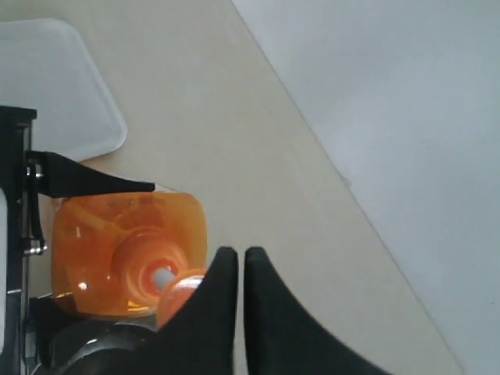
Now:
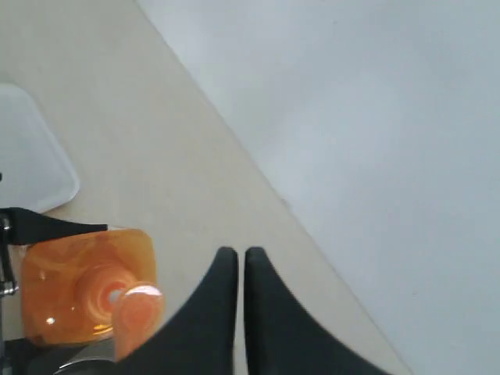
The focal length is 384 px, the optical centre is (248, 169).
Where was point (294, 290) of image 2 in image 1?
[345, 278]
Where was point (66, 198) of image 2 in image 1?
[111, 147]
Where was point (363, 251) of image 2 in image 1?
[433, 248]
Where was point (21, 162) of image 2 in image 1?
[67, 102]
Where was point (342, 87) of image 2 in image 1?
[444, 48]
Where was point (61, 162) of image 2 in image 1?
[108, 107]
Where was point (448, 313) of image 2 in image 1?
out of view
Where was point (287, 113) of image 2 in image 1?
[365, 77]
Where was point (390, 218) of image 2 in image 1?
[477, 215]
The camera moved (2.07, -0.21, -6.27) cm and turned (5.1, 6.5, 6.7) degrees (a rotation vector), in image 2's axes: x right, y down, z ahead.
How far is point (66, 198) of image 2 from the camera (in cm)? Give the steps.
In image 1: (111, 147)
Lens distortion: small
Corrected for the turn = (111, 147) rotated by (-5.1, -6.5, -6.7) degrees = (60, 201)
Parallax in x = 60 - 66 = -6 px, too small to triangulate
Depth ~ 49.0 cm
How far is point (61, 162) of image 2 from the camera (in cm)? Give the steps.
In image 1: (108, 107)
Lens distortion: small
Corrected for the turn = (108, 107) rotated by (-5.1, -6.5, -6.7) degrees = (53, 159)
Parallax in x = 53 - 61 = -8 px, too small to triangulate
Depth ~ 51.4 cm
